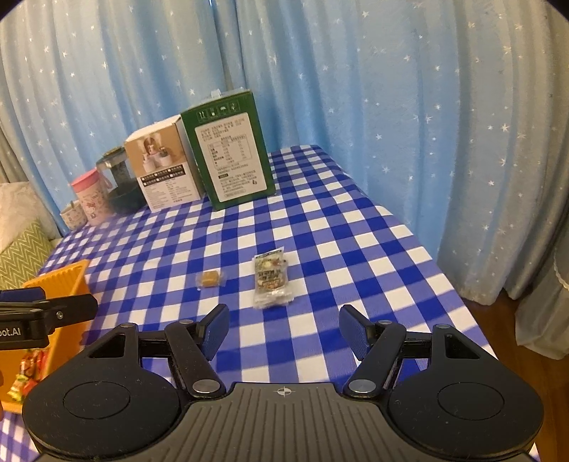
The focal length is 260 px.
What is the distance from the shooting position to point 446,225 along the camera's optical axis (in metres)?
0.906

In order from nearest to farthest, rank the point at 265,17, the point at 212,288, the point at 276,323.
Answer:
the point at 276,323, the point at 212,288, the point at 265,17

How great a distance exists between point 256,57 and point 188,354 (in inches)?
29.02

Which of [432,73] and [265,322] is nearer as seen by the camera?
[265,322]

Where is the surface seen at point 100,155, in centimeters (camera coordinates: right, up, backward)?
(-72.3, 35.9, -82.1)

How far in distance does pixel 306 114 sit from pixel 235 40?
0.303 m

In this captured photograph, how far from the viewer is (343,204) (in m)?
0.428

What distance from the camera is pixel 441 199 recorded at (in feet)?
2.730

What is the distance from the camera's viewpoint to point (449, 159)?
73.3 cm

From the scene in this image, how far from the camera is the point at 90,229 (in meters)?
0.587

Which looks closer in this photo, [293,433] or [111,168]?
[293,433]

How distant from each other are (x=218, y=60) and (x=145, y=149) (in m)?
0.333

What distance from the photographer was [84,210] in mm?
583

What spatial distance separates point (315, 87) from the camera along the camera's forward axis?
650 mm

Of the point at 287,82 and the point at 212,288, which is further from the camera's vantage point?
the point at 287,82

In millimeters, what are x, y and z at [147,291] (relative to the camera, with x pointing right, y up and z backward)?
(-206, -69, -361)

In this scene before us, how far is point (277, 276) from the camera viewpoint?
313 mm

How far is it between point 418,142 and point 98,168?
2.942 feet

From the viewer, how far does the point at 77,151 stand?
0.795 meters

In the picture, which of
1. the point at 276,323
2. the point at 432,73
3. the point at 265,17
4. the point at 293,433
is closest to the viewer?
the point at 293,433

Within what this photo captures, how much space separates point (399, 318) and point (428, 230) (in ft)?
2.658

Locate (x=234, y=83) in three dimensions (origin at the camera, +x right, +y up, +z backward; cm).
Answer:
(-14.0, 45.8, -64.1)

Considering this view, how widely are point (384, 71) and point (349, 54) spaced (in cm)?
10.7
